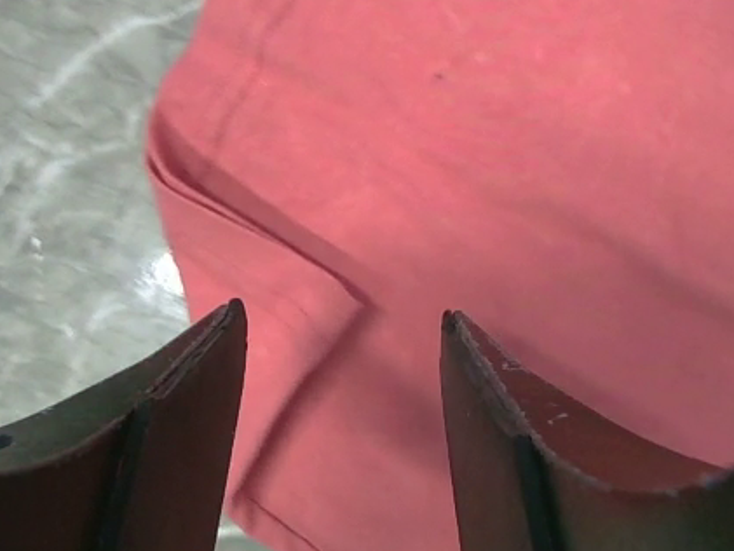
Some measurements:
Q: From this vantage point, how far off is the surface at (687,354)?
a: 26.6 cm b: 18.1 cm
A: b: 18.1 cm
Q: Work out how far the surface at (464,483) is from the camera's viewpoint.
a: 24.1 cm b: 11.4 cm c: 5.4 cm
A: b: 11.4 cm
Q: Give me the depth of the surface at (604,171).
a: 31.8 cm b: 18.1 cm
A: b: 18.1 cm
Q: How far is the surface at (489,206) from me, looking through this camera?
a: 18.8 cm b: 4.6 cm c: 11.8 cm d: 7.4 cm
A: a: 18.8 cm
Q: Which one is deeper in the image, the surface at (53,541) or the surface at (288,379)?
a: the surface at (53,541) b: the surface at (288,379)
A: b: the surface at (288,379)
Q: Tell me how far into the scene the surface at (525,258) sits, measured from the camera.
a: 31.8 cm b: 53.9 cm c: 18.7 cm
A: c: 18.7 cm
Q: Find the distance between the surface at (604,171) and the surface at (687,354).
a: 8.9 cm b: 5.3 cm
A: b: 5.3 cm
